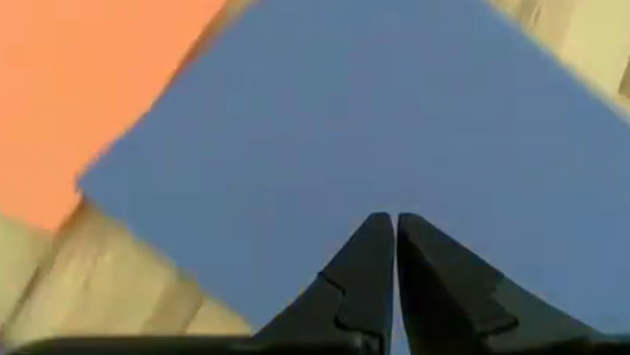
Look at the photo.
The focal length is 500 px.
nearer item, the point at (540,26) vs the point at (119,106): The point at (119,106)
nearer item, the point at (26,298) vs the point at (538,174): The point at (26,298)
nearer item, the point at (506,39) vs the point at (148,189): The point at (148,189)
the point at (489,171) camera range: 277 mm
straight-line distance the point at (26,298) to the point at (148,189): 69 mm
